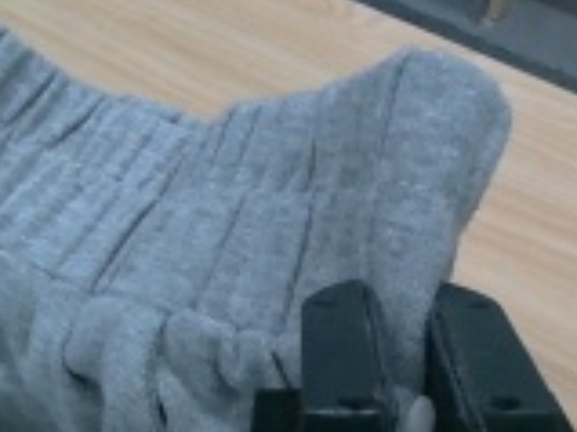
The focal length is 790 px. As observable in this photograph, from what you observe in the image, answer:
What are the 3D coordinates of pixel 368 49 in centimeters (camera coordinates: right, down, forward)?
(4.4, -9.0, 44.1)

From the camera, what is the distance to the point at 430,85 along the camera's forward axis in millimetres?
123

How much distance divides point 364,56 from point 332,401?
37.9 cm

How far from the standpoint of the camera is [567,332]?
30.8 cm

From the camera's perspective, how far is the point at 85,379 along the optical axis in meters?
0.15

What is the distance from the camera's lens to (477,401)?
0.245ft

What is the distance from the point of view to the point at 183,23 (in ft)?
1.48

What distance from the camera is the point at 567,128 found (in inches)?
15.72

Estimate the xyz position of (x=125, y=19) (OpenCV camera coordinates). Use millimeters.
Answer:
(-89, -106, 449)

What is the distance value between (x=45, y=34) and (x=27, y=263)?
29.8cm

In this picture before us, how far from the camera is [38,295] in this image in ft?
0.53

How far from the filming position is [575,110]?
41.1cm

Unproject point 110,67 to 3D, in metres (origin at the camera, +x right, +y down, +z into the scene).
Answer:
(-0.090, -0.075, 0.418)

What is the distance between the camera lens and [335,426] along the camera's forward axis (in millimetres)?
73
